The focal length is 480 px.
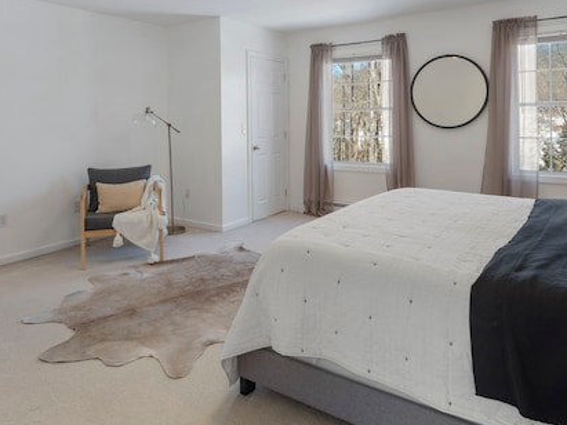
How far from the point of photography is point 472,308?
5.15 feet

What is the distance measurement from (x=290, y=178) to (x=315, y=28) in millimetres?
2026

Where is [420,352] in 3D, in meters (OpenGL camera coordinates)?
(0.46, -0.47, -1.66)

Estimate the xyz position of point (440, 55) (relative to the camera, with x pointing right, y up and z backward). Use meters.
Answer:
(1.74, 1.75, -5.38)

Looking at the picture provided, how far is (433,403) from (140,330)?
1.88 m

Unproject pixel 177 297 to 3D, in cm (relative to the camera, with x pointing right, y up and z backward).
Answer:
(-78, -62, -347)

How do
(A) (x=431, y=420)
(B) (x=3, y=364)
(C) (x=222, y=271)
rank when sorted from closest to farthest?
(A) (x=431, y=420)
(B) (x=3, y=364)
(C) (x=222, y=271)

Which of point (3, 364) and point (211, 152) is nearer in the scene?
point (3, 364)

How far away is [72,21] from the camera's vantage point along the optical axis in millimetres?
4767

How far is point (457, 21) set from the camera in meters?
5.25

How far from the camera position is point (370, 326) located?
69.7 inches

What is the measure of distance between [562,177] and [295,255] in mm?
4049

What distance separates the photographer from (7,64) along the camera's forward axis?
4.24 meters

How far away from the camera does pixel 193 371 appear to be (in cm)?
245

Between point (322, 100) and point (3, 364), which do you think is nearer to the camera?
point (3, 364)

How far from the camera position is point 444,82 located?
539 centimetres

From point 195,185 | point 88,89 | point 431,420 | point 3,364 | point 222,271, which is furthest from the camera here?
point 195,185

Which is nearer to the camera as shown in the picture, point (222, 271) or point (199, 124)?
point (222, 271)

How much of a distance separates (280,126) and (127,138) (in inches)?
82.7

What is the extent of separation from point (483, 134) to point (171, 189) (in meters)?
3.72

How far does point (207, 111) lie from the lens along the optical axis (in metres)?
5.64

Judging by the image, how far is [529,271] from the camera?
164 cm

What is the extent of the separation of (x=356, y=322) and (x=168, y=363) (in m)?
1.20
